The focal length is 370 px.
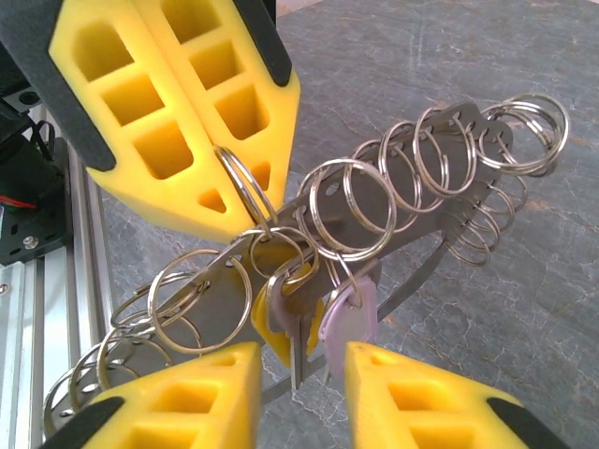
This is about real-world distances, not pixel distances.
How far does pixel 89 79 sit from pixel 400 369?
0.089 metres

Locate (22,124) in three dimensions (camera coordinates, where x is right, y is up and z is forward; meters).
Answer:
(-0.271, 0.093, 0.350)

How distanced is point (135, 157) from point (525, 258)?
29.6 cm

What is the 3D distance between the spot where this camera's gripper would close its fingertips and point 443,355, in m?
0.190

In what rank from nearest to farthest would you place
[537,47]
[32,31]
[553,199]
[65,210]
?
[32,31] → [553,199] → [65,210] → [537,47]

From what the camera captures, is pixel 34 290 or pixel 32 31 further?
pixel 34 290

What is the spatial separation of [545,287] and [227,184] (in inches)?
10.75

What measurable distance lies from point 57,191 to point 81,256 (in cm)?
10.3

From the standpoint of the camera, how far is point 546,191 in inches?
12.59

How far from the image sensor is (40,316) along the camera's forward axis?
32.1 cm

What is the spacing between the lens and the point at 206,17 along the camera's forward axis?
84 millimetres

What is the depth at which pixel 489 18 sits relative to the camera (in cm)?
52.9

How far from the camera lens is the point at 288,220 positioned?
0.316 ft

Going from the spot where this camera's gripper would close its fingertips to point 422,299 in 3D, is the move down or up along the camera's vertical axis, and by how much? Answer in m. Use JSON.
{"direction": "down", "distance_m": 0.024}

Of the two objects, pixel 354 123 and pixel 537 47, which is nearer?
pixel 354 123

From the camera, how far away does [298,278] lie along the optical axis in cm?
10.1

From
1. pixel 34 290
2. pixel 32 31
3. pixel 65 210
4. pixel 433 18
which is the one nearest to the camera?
pixel 32 31

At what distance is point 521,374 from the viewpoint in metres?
0.233

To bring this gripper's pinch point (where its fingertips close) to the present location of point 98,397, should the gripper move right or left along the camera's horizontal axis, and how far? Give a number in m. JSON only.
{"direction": "left", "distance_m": 0.037}

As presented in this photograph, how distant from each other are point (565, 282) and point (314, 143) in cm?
26.7

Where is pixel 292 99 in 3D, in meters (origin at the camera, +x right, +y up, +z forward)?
(-0.003, 0.029, 0.088)

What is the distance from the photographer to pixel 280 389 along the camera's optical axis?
0.244 metres

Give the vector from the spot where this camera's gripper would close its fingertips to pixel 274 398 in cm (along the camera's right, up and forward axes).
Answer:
(-1.9, -8.2, 14.8)

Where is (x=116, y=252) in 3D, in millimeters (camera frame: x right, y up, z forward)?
(-181, -30, 353)

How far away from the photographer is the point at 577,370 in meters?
0.230

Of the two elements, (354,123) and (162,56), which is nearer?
(162,56)

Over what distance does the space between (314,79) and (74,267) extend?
36.4 cm
